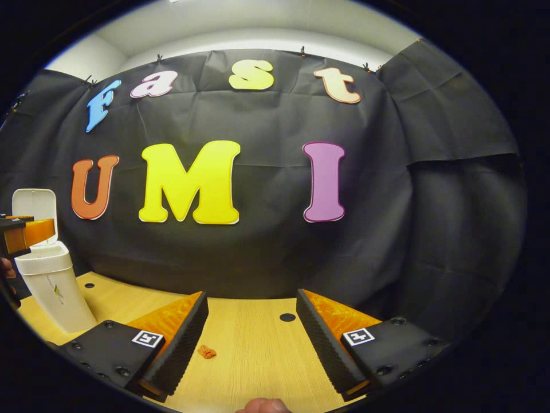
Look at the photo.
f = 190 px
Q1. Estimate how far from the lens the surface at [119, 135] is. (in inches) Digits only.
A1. 18.8

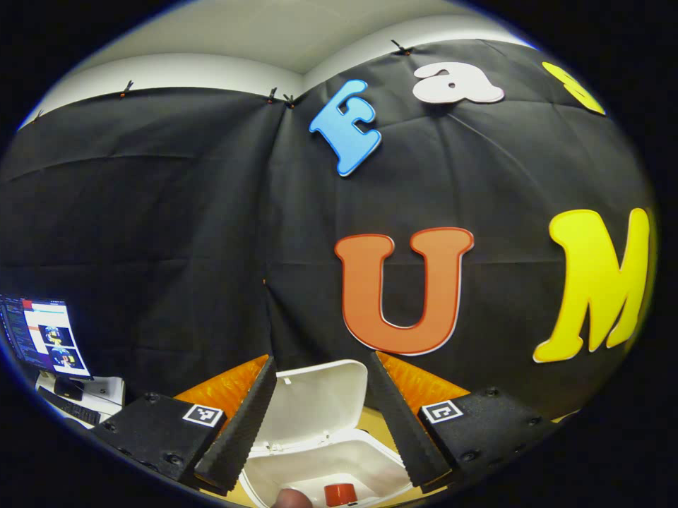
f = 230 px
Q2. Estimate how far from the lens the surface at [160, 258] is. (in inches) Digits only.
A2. 20.7

